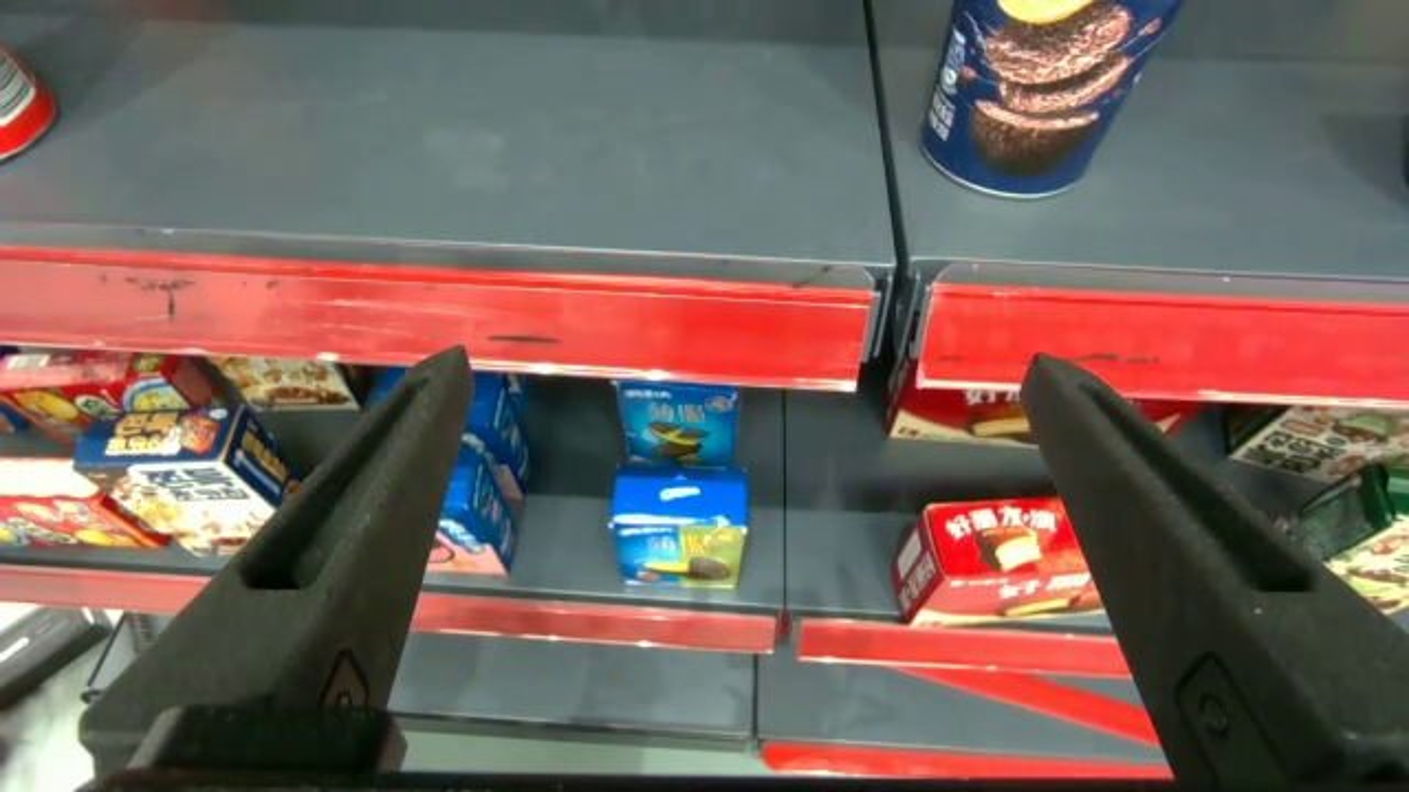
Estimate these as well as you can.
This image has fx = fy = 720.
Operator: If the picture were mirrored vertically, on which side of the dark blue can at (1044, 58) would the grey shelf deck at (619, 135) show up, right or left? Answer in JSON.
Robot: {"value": "left"}
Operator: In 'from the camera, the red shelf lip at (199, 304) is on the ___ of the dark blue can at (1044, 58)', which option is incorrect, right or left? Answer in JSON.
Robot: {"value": "right"}
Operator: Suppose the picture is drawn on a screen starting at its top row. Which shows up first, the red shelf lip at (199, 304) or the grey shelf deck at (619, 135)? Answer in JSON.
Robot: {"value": "the grey shelf deck"}
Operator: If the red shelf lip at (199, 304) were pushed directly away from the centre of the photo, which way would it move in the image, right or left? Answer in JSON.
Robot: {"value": "left"}
